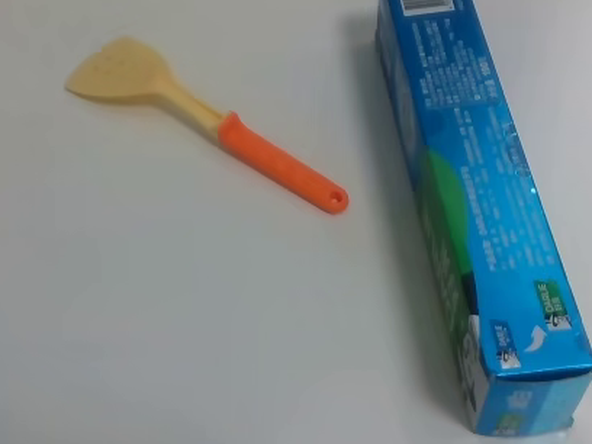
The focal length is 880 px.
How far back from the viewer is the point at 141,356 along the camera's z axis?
397mm

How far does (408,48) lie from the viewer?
0.426 meters

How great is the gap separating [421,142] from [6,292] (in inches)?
8.08

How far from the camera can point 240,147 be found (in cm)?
45.1

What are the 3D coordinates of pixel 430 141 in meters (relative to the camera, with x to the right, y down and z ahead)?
(0.060, -0.036, 0.394)

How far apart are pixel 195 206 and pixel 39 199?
0.257 ft

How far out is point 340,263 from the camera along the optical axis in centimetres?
42.4

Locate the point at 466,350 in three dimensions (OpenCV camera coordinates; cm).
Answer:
(6.9, 5.2, 36.2)

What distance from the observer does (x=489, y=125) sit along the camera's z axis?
39.8cm

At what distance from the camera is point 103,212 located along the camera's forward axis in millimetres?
441

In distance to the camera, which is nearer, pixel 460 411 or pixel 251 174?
pixel 460 411

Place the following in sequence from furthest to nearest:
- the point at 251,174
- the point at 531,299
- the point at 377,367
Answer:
1. the point at 251,174
2. the point at 377,367
3. the point at 531,299

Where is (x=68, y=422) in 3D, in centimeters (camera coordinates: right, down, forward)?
(-9.7, 8.6, 38.0)

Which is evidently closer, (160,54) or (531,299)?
(531,299)

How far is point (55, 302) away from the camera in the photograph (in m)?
0.413

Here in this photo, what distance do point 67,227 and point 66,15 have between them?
15.1 cm

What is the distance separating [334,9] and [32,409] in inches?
11.17

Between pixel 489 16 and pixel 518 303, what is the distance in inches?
9.04

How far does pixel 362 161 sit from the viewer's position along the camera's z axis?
1.505 ft

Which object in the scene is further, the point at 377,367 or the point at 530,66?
the point at 530,66

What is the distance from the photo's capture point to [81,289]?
1.368ft

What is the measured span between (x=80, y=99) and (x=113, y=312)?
0.136 metres

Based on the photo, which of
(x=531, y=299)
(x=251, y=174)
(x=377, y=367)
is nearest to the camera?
(x=531, y=299)
